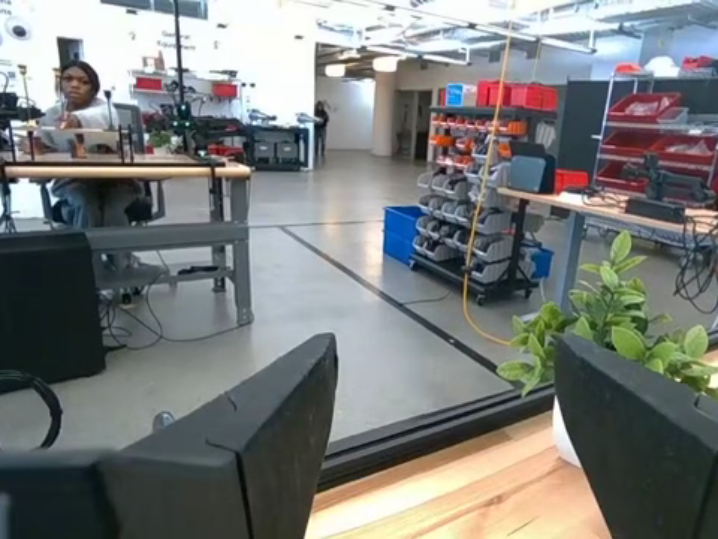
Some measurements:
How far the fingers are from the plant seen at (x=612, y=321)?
26.7 cm

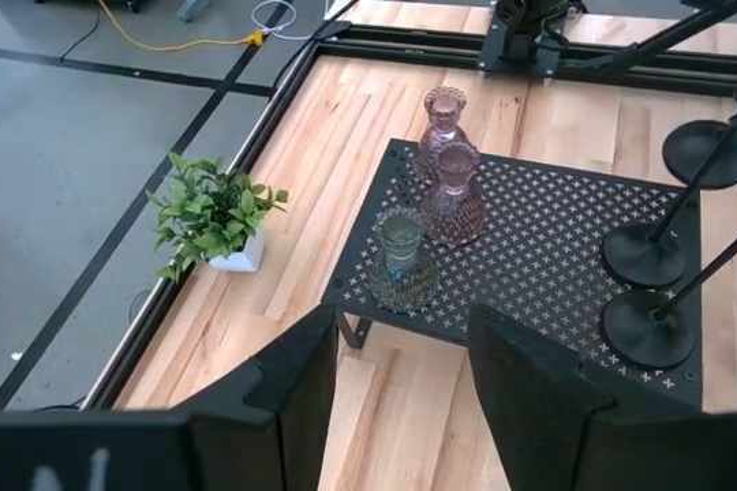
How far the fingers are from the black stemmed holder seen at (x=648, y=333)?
33.3 cm

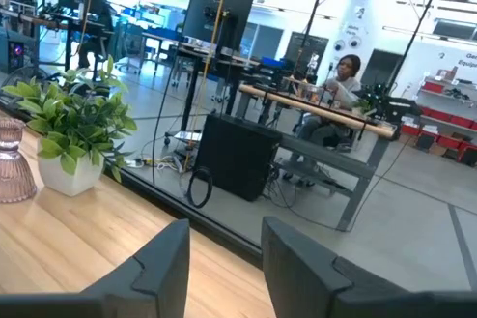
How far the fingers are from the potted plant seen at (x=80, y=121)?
32.8 cm

